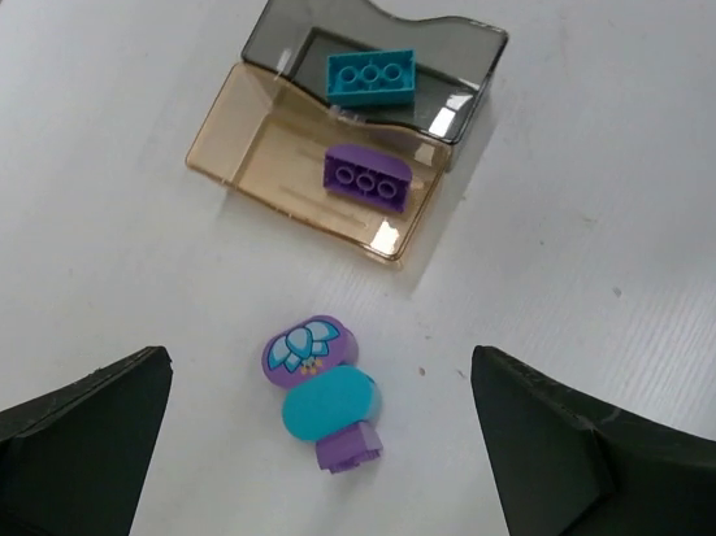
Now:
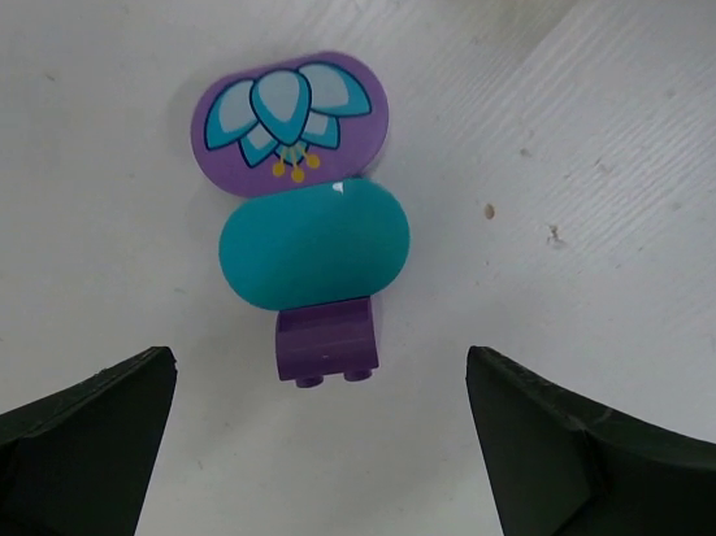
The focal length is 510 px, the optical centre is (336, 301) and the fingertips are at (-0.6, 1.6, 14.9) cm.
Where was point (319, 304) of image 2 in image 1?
[335, 432]
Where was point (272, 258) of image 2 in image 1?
[307, 413]
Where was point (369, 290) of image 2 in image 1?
[359, 418]
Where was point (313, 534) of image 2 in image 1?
out of view
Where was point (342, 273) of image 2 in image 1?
[343, 412]
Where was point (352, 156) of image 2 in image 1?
[336, 356]
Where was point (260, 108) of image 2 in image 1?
[290, 346]
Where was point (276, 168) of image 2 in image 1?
[302, 370]
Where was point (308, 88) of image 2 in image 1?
[310, 332]
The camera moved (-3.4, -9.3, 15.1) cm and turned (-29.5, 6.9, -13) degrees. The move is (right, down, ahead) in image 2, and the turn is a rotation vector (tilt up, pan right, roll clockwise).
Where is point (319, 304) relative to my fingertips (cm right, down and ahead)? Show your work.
Same point in image 1: (335, 432)
Lens distortion: small
Without the rotation = (335, 432) rotated by (29.5, -6.9, 13) degrees = (273, 154)
Parallax in y = 154 - 304 = -150 px
Pixels from centre = 154 - 301 = -147 px
Depth = (focal length * move down - pixels from centre * move ahead) / parallax = (510 * (-9.3) - (-147) * 15.1) / (-150) = (-4743 - (-2219.7)) / (-150) = -2523.3 / (-150) = 16.8 cm
Right of the camera = (x - centre x) * depth / focal length = (319 - 336) * 16.8 / 510 = -0.6 cm
Down from the camera = (y - centre y) * depth / focal length = (304 - 301) * 16.8 / 510 = 0.1 cm
From the fingertips = (right, down, depth) - fingertips = (-0.6, 0.1, 16.8) - (-0.6, 1.6, 14.9) = (0.0, -1.5, 1.9) cm
Is that point where the fingertips would close? no
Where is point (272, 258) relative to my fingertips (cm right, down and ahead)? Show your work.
Same point in image 1: (307, 413)
Lens distortion: small
Without the rotation = (307, 413) rotated by (29.5, -6.9, 13) degrees = (248, 128)
Parallax in y = 128 - 258 = -130 px
Pixels from centre = 128 - 301 = -173 px
Depth = (focal length * move down - pixels from centre * move ahead) / parallax = (510 * (-9.3) - (-173) * 15.1) / (-130) = (-4743 - (-2612.3)) / (-130) = -2130.7 / (-130) = 16.4 cm
Right of the camera = (x - centre x) * depth / focal length = (272 - 336) * 16.4 / 510 = -2.1 cm
Down from the camera = (y - centre y) * depth / focal length = (258 - 301) * 16.4 / 510 = -1.4 cm
From the fingertips = (right, down, depth) - fingertips = (-2.1, -1.4, 16.4) - (-0.6, 1.6, 14.9) = (-1.5, -3.0, 1.5) cm
Is that point where the fingertips would close? no
